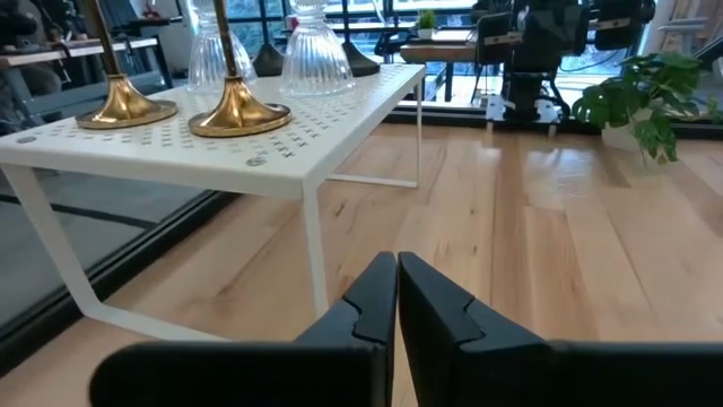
Operator: Can you tell how far the point at (150, 66) is from the camera? Give it in centimetres. No need to be exact. Tell me briefly.
Robot: The point at (150, 66) has a depth from the camera of 371 cm.
Operator: Distance from the point at (270, 175) to the point at (146, 282)? Give it in centimetres. No need to be exact. Tell me briefly.
Robot: The estimated distance from the point at (270, 175) to the point at (146, 282) is 27 cm.
Operator: what is distance of the point at (325, 197) to the camera
Give it in centimetres. No need to be exact. Tell me briefly.
Robot: The point at (325, 197) lies at roughly 50 cm from the camera.
Operator: Check: the point at (270, 175) nearer than 10 cm to camera?
Robot: Nope
